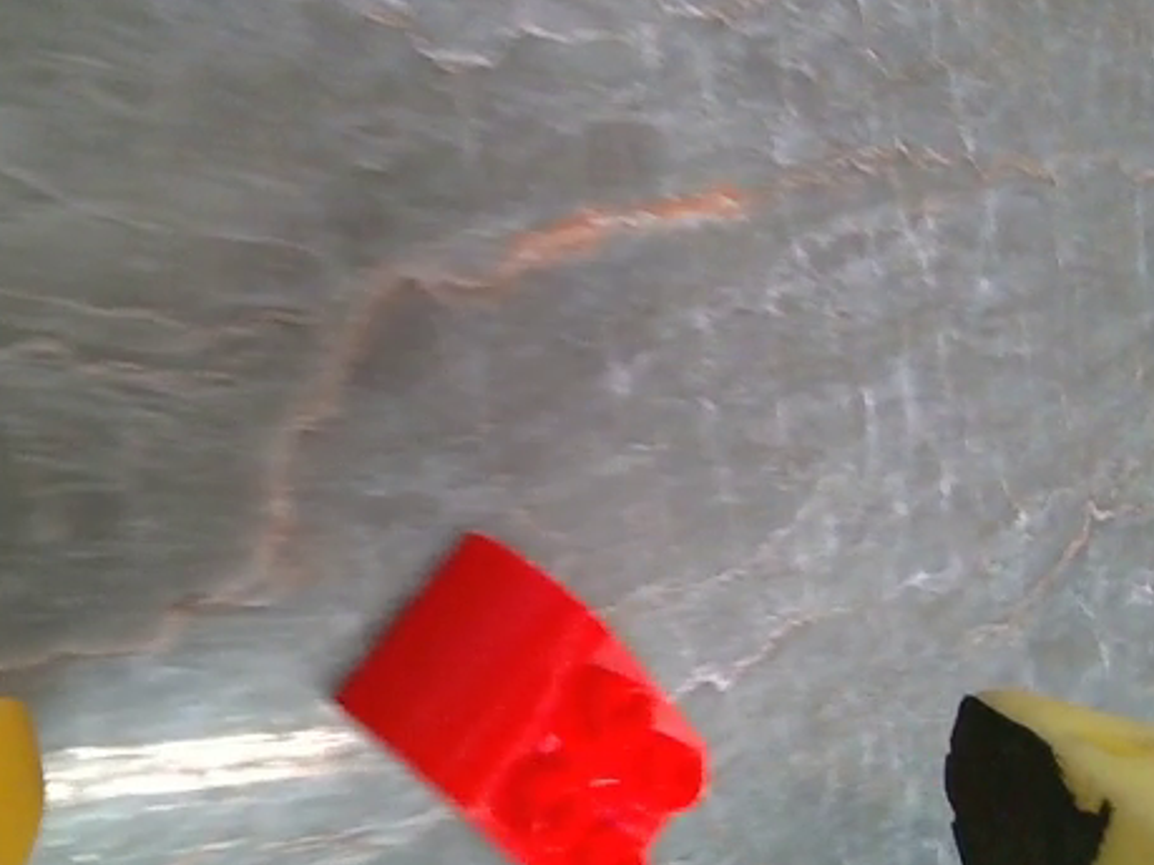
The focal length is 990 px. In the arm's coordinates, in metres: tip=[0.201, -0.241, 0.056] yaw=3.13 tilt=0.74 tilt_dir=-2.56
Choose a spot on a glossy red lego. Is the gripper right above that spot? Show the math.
Glossy red lego: pixel (499, 687)
Where the gripper would land: (281, 630)
Error right in the picture ≈ 0.025 m
Error up in the picture ≈ -0.009 m
Picture right, in the arm's axes = (cos(yaw), sin(yaw)) = (cos(3.13), sin(3.13)) = (-1.000, 0.012)
Picture up, in the arm's axes = (-sin(yaw), cos(yaw)) = (-0.012, -1.000)
Move = error right * picture right + error up * picture up = 0.025 * (-1.000, 0.012) + (-0.009) * (-0.012, -1.000) = (-0.025, 0.009) m
Target = tip + move = (0.201, -0.241) + (-0.025, 0.009) = (0.176, -0.232) m
Length of the move = sqrt((-0.025)^2 + 0.009^2) = 0.027 m
Lined up (within 0.02 m)? 0.027 >= 0.02, so no
